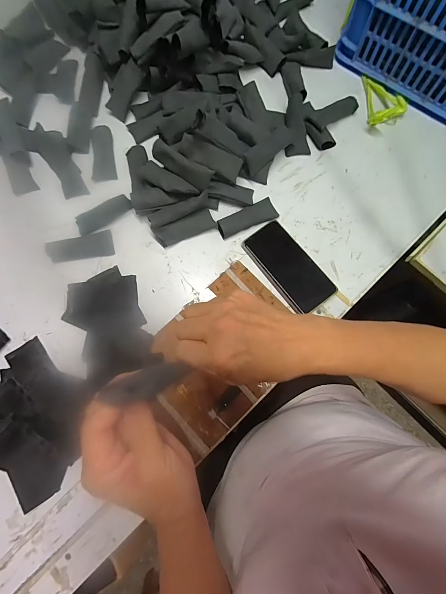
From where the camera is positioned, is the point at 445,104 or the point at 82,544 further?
the point at 445,104

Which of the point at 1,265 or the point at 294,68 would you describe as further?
the point at 294,68

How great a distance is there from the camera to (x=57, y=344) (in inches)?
17.28

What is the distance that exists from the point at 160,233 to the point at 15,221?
27.1cm

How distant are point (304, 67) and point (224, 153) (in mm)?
329

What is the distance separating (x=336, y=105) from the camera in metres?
0.514

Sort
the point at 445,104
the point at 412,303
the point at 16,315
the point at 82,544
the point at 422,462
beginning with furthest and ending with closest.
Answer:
the point at 412,303, the point at 445,104, the point at 16,315, the point at 82,544, the point at 422,462

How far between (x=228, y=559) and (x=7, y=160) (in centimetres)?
72.5

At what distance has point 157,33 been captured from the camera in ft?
1.538

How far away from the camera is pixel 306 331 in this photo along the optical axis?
222 mm

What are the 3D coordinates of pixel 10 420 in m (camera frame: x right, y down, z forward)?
(-0.310, 0.181, 0.405)

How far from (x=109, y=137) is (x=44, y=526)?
2.092 feet

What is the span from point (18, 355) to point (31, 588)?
1.017 feet

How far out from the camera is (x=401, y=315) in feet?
2.607

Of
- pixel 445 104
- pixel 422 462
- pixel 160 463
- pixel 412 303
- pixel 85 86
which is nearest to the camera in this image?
pixel 160 463

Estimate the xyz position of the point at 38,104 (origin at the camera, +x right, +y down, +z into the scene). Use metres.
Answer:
(-0.359, -0.374, 0.540)

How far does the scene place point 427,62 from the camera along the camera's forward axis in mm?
479

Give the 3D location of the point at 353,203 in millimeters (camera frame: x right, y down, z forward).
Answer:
(230, -164, 488)

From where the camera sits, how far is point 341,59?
56.1cm

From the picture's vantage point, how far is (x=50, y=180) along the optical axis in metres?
0.506

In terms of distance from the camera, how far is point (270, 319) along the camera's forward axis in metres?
0.223

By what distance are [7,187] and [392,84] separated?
0.753 m
